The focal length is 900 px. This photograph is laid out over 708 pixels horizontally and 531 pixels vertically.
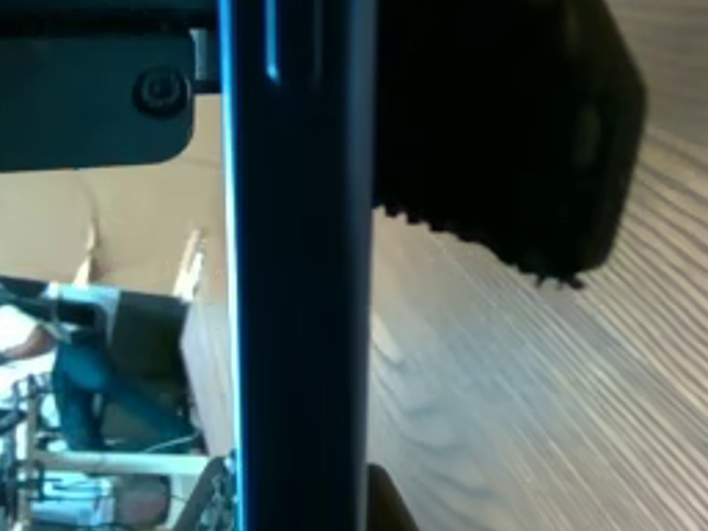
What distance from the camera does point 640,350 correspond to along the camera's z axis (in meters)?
0.303

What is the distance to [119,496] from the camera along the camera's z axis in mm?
3149

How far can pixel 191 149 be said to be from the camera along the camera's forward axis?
2.871 feet

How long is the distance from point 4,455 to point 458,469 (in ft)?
8.869

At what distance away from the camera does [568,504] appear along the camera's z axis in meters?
0.331

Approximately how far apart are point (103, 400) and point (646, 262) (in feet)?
11.016

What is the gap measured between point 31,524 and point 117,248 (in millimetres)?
2194

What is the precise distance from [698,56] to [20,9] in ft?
0.774

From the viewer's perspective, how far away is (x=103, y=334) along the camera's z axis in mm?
3526

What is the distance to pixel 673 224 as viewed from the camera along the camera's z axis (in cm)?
29.2

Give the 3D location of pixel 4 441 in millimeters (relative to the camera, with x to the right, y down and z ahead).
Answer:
(-1114, 556, 2866)

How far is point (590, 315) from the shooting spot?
0.328m

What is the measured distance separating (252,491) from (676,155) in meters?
0.262

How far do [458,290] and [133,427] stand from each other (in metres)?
3.218

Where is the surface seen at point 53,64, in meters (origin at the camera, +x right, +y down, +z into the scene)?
(-0.040, -0.027, 0.116)

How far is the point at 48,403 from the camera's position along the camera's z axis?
3.400 m

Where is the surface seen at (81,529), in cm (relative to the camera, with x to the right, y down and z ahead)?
(-85.7, 82.4, 286.0)

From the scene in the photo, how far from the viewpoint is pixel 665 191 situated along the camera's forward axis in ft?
0.977
